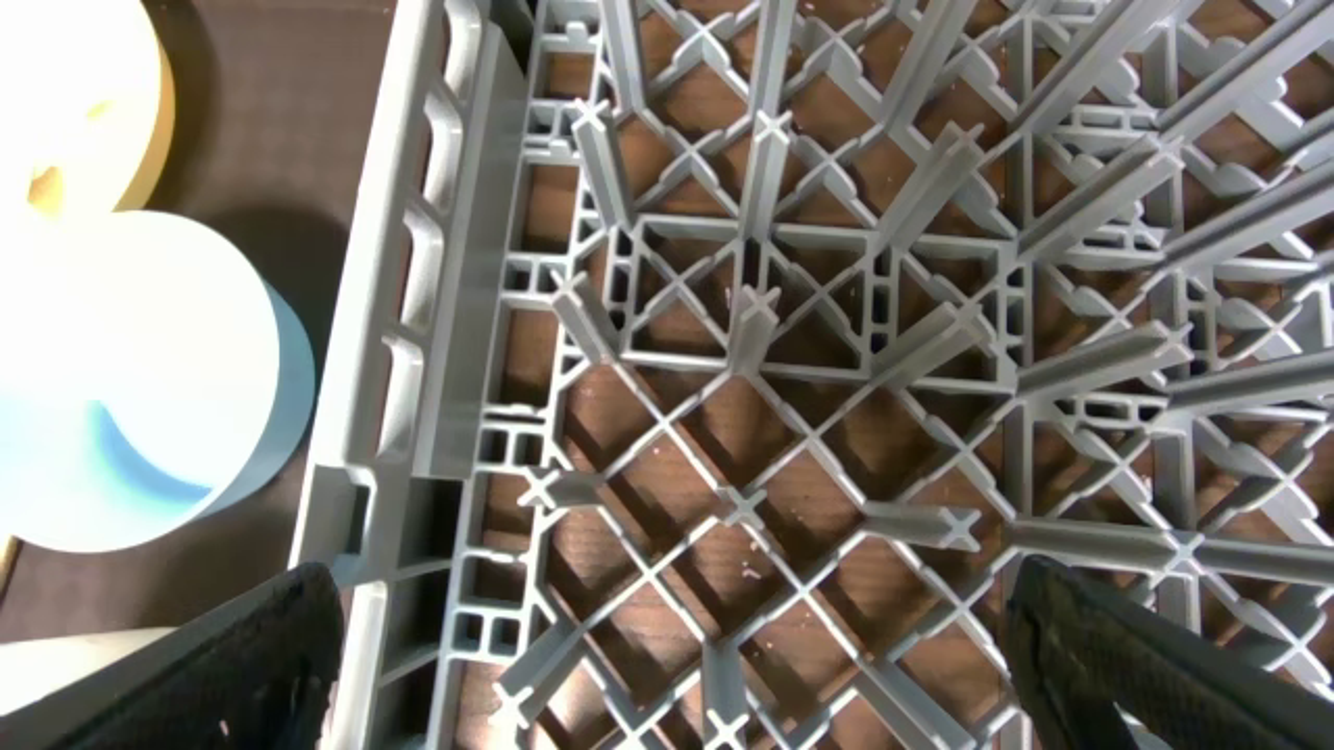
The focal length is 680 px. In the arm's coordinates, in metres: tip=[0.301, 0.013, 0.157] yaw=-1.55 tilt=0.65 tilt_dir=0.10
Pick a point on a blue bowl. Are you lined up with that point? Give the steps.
Blue bowl: pixel (126, 396)
Where the gripper would land if lowered straight down: (687, 559)
Offset right in the picture ≈ -0.232 m
Offset up in the picture ≈ 0.061 m
Picture right, in the arm's axes = (cos(yaw), sin(yaw)) = (cos(-1.55), sin(-1.55)) = (0.021, -1.000)
Picture up, in the arm's axes = (-sin(yaw), cos(yaw)) = (1.000, 0.021)
Move = offset right × picture right + offset up × picture up = -0.232 × (0.021, -1.000) + 0.061 × (1.000, 0.021) = (0.056, 0.233) m
New position = tip + move = (0.301, 0.013) + (0.056, 0.233) = (0.357, 0.246) m
Length of the move = √(0.056² + 0.233²) = 0.240 m
Lined up (within 0.02 m)? 0.240 ≥ 0.02, so no
